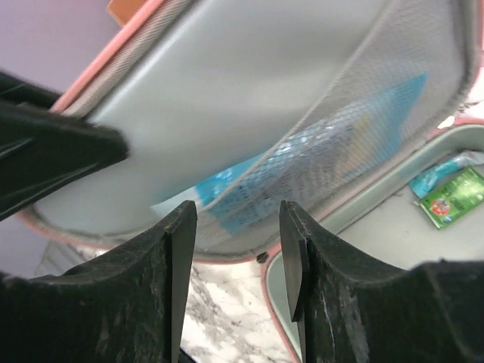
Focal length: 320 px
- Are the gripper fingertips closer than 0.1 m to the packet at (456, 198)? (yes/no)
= no
